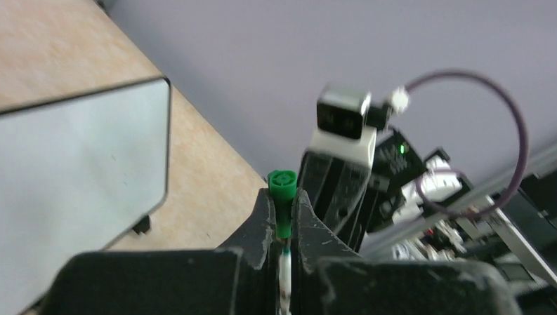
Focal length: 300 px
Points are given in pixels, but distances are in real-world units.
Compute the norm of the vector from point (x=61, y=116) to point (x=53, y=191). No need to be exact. 8 centimetres
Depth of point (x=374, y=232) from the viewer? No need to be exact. 40 centimetres
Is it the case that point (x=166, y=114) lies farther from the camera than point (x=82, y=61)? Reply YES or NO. NO
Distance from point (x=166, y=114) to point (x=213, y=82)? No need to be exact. 43 centimetres
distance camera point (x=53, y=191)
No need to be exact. 30 centimetres
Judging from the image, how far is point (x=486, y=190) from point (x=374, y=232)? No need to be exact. 53 centimetres
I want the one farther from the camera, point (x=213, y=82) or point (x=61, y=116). Point (x=213, y=82)
